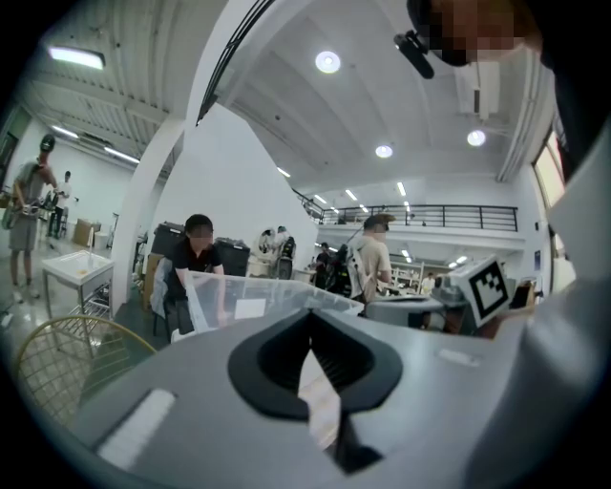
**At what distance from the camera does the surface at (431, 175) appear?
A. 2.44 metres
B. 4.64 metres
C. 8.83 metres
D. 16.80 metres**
B.

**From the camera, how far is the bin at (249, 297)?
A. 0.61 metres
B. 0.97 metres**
A.

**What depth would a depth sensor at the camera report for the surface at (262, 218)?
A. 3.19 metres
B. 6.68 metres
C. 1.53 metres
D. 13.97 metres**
A.

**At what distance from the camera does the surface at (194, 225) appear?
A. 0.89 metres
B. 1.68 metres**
A.

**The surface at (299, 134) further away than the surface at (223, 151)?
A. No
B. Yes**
B.

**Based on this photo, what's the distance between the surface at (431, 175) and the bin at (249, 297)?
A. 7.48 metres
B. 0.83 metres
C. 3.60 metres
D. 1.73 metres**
A.

